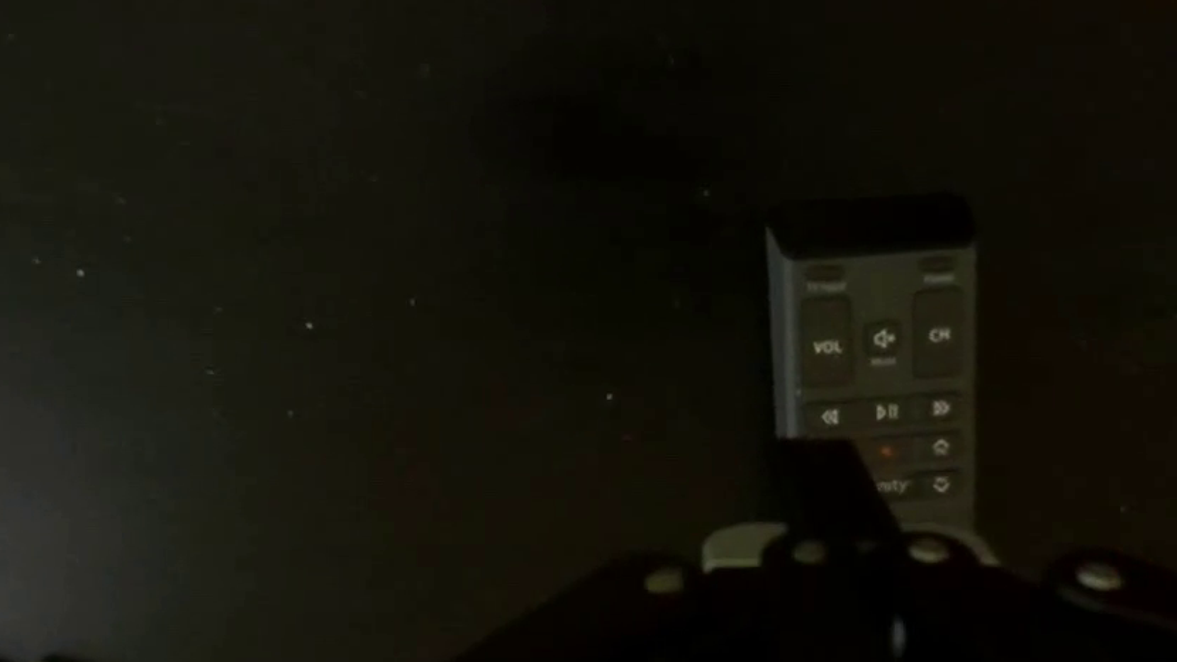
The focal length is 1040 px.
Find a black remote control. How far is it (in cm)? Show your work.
Position in the image: (869, 258)
Edge pixels: (774, 362), (974, 362)
Span in pixels = 974 - 774 = 200 px
Real span ~ 4.8 cm
Depth = focal length * real span / span in pixels = 1040 * 4.8 / 200 = 25.0 cm
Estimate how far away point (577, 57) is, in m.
0.231
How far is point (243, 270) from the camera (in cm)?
24.1
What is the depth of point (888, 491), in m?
0.250
